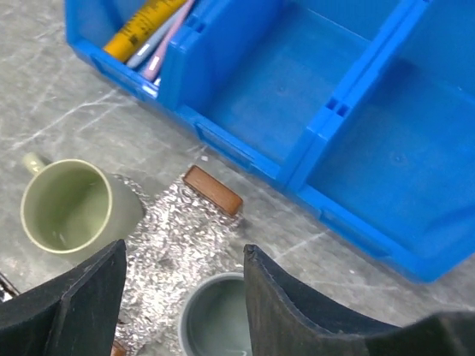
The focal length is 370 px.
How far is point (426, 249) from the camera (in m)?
0.35
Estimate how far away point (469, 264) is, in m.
0.37
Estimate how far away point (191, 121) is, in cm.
38.8
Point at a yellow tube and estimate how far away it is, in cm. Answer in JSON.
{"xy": [135, 40], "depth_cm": 45.6}
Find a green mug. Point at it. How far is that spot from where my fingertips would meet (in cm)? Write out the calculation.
Where the fingertips would meet: pixel (182, 250), depth ≈ 14.9 cm
Green mug: pixel (82, 211), depth ≈ 43.1 cm
Forward = object depth - fingertip depth = 43.1 - 14.9 = 28.2 cm
Right of the fingertips ≈ -12.7 cm
Down from the fingertips ≈ -0.9 cm
Total distance = √(forward² + right² + down²) = √(28.2² + (-12.7)² + (-0.9)²) = 30.9 cm
